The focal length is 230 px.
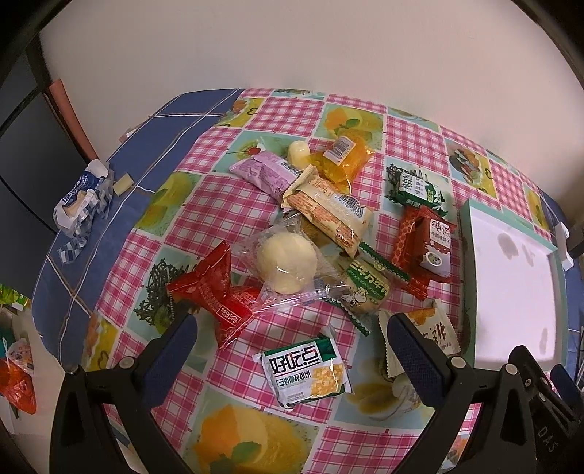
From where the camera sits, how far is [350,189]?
274 mm

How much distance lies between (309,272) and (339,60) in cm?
42.2

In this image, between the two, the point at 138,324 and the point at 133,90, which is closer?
the point at 138,324

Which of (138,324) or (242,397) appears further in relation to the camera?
(138,324)

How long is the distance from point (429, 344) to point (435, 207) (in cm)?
22.3

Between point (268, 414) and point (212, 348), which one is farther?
point (212, 348)

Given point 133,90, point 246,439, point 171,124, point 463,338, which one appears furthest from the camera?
point 133,90

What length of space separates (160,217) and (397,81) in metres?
0.484

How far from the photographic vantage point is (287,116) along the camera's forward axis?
361mm

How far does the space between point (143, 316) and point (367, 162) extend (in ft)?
1.173

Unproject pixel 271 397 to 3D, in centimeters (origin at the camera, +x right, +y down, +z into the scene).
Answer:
(-1.8, 13.4, 17.2)

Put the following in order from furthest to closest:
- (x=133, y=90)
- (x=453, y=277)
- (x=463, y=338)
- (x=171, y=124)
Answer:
1. (x=133, y=90)
2. (x=171, y=124)
3. (x=453, y=277)
4. (x=463, y=338)

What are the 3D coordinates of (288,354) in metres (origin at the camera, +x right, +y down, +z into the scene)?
(-0.002, 0.085, 0.168)

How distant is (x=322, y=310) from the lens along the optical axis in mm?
210

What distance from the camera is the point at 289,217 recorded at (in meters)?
0.252

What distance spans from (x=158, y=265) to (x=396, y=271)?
10.42 inches

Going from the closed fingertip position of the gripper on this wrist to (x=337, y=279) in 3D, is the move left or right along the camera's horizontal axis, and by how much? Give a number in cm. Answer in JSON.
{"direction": "right", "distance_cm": 4.1}

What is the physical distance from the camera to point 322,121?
0.346 m

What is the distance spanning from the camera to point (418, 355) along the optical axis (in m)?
0.073

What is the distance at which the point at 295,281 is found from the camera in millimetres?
194

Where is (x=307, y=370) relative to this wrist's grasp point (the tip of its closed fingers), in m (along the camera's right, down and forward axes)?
(0.014, 0.062, 0.031)

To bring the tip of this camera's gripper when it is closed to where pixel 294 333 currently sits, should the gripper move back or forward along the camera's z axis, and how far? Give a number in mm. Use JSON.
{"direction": "forward", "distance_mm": 70}

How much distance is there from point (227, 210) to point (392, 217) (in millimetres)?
203

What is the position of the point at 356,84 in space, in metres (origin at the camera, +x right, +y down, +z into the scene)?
(0.133, -0.339, 0.351)

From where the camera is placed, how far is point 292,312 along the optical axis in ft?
0.689

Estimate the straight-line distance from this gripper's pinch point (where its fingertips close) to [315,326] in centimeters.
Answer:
8.5

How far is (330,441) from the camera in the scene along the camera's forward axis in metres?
0.148
